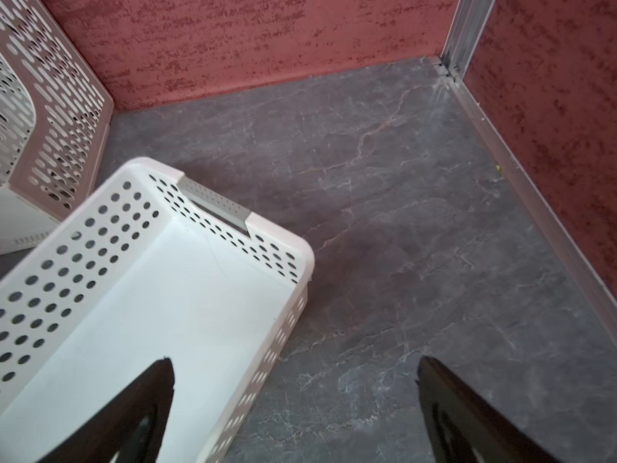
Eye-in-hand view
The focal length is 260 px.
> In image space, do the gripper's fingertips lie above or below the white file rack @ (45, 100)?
Below
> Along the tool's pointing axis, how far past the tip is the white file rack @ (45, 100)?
0.279 m
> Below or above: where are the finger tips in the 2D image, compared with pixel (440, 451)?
Above
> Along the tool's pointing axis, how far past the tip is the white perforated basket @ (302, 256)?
0.091 m
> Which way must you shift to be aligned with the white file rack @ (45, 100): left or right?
Left
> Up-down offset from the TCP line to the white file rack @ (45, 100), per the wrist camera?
0.076 m up
